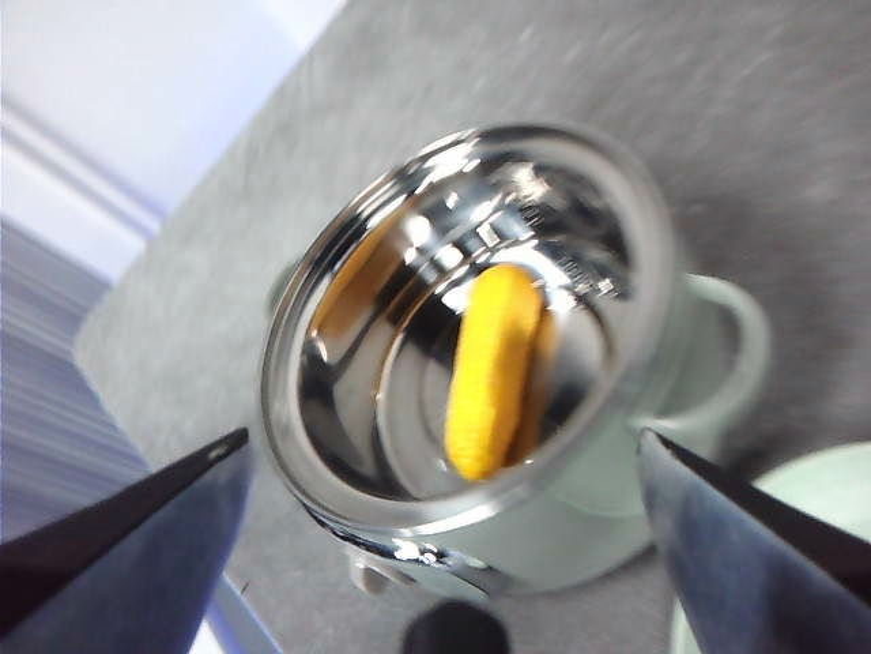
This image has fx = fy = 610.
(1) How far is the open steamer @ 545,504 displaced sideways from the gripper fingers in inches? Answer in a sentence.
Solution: That's 1.5 inches right.
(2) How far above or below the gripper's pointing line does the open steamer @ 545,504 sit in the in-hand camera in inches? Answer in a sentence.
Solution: Jog 3.2 inches down.
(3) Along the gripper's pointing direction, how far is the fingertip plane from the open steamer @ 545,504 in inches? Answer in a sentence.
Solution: The open steamer @ 545,504 is 3.3 inches ahead.
